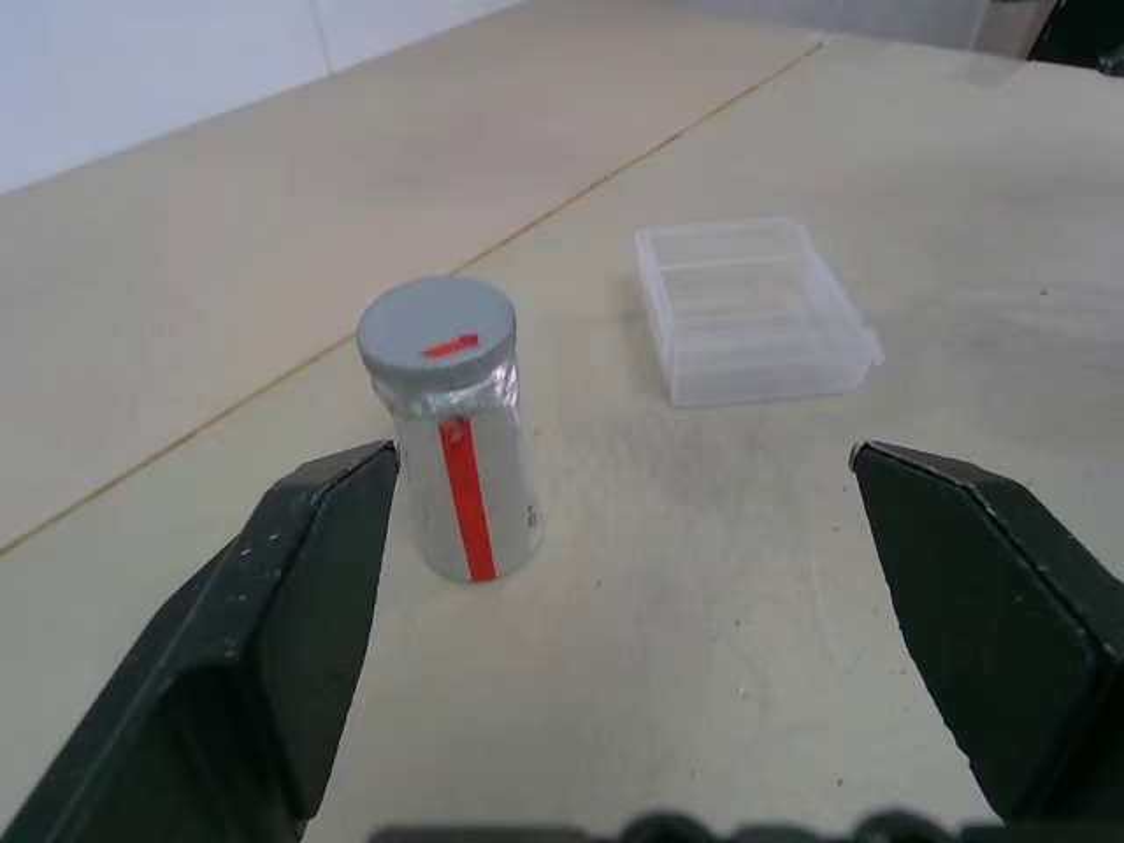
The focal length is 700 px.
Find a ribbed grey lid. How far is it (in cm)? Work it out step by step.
Position in the image: (434, 334)
Endpoints: (359, 334), (515, 334)
Apparent span = 515 - 359 = 156 px
Actual span ≈ 4.6 cm
Distance = focal length · actual span / apparent span = 700 · 4.6 / 156 = 20.6 cm
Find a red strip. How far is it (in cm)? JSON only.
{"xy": [459, 448], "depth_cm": 21.6}
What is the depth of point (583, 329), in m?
0.359
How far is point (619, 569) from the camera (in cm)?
25.9
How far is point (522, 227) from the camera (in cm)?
44.2
